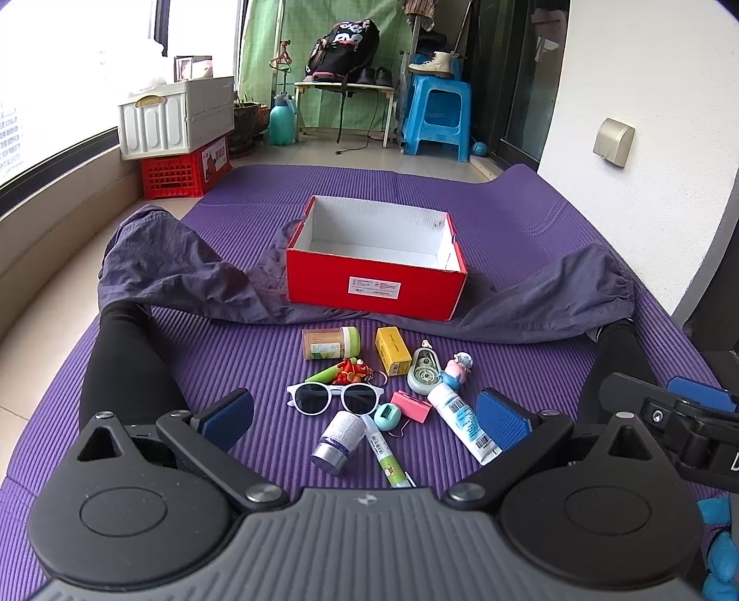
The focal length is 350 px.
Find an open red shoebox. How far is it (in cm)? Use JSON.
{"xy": [374, 282], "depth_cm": 54.0}
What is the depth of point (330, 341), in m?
0.477
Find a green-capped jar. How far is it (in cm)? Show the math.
Location: (330, 343)
Edge pixels: (303, 345), (360, 341)
Span in the image = sqrt((360 - 303)^2 + (345 - 341)^2) = 57 px
Real span: about 8.1 cm
Distance from the camera = focal length * real span / span in the image = 350 * 8.1 / 57 = 49.7 cm
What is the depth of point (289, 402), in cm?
42.9
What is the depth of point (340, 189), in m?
1.078
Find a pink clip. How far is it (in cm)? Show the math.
Location: (411, 406)
Edge pixels: (391, 397), (428, 415)
Span in the image = sqrt((428 - 391)^2 + (415 - 397)^2) = 41 px
Real span: about 5.3 cm
Distance from the camera = focal length * real span / span in the image = 350 * 5.3 / 41 = 45.2 cm
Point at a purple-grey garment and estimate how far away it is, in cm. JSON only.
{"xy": [185, 273], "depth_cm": 50.4}
